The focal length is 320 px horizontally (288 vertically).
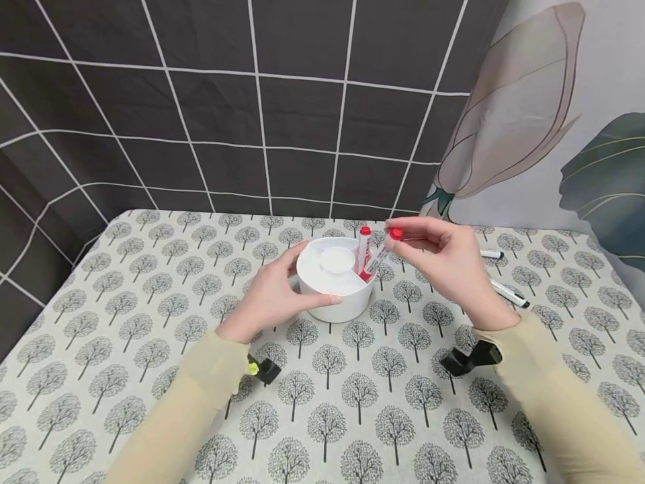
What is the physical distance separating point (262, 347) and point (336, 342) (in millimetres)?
114

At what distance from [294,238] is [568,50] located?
1.682 ft

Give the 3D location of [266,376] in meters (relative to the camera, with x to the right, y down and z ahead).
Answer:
(-0.070, 0.188, 0.398)

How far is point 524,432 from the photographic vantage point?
1.314 feet

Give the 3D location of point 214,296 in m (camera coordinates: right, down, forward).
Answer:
(-0.184, 0.104, 0.542)

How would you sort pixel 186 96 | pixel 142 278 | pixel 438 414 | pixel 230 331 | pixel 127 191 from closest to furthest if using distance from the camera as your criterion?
pixel 230 331 → pixel 438 414 → pixel 186 96 → pixel 142 278 → pixel 127 191

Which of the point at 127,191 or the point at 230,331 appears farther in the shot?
the point at 127,191

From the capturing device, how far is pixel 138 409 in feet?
1.38

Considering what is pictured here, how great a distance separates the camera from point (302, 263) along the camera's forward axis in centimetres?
45.8

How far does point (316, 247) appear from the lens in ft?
1.57

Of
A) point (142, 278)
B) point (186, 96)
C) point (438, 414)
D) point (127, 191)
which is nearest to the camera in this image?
point (438, 414)

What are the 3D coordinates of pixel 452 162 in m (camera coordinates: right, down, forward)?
(0.236, -0.161, 0.570)

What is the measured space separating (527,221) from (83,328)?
0.83 metres

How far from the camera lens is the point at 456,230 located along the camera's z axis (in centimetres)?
34.7

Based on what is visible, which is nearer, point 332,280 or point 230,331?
point 230,331

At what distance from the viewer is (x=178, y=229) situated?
2.106ft

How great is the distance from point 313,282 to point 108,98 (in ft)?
1.43

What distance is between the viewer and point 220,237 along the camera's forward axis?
63.6 cm

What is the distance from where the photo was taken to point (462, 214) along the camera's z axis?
636 mm

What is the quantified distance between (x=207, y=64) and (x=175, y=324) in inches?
16.92

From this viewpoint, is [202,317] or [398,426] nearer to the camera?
[398,426]

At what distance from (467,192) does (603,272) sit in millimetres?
298

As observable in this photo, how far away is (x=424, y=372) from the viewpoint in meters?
0.46
